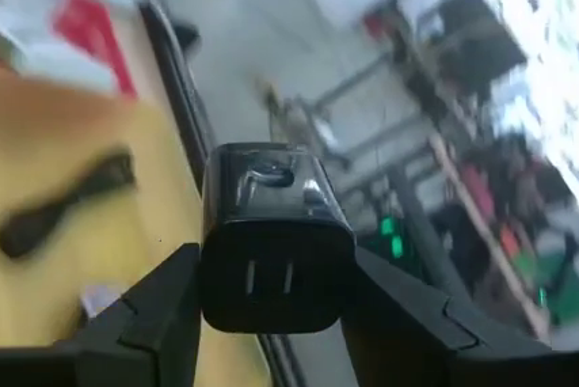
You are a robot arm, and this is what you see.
the black plug block at pixel 275,231 width: 31 mm
the black plug block at pixel 275,231 end-to-end length: 48 mm
